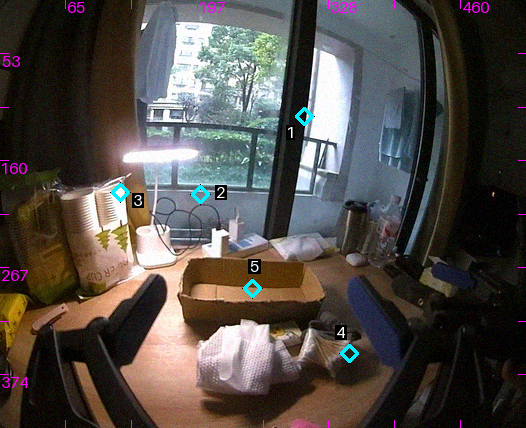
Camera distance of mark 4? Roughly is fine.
314 mm
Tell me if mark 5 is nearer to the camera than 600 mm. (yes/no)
yes
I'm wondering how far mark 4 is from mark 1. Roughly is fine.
667 mm
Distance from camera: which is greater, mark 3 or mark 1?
mark 1
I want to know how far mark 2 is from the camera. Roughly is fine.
714 mm
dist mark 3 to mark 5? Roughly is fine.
350 mm
